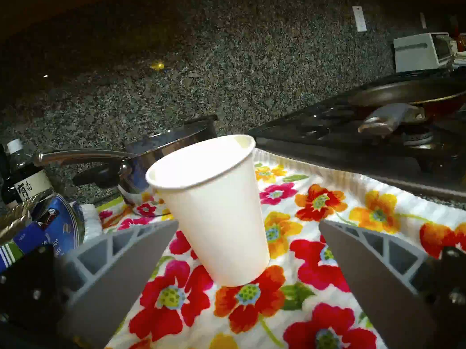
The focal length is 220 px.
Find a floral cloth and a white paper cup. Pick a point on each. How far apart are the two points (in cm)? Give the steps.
Floral cloth: pixel (296, 326), depth ≈ 12.5 cm
White paper cup: pixel (205, 181), depth ≈ 12.3 cm
Difference across the image ≈ 10.8 cm
Depth difference = 12.5 - 12.3 = 0.2 cm
Total distance = sqrt(difference across the image^2 + depth difference^2) = sqrt(10.8^2 + 0.2^2) = 10.8 cm
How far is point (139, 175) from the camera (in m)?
0.297
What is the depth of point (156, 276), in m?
0.201
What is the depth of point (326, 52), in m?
0.769
